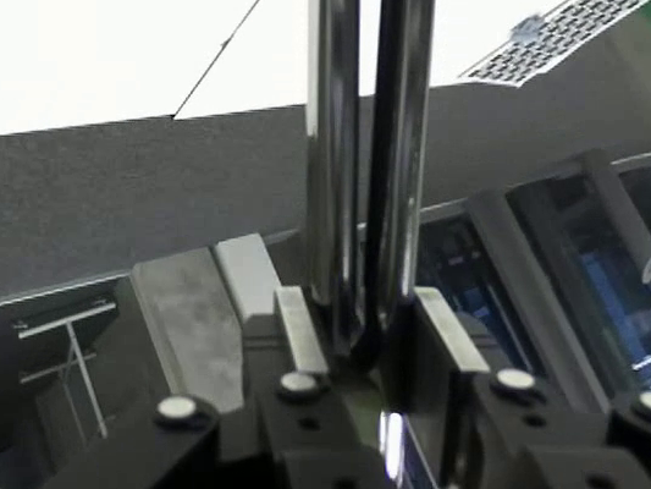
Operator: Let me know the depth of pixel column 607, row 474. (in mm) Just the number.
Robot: 103
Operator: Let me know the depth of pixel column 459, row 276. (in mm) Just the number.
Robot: 5696
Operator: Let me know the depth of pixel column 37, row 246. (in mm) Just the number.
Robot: 3438
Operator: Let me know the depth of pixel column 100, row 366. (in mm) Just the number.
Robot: 4496
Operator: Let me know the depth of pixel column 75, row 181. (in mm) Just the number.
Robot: 2998
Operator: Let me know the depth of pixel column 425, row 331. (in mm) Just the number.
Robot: 154
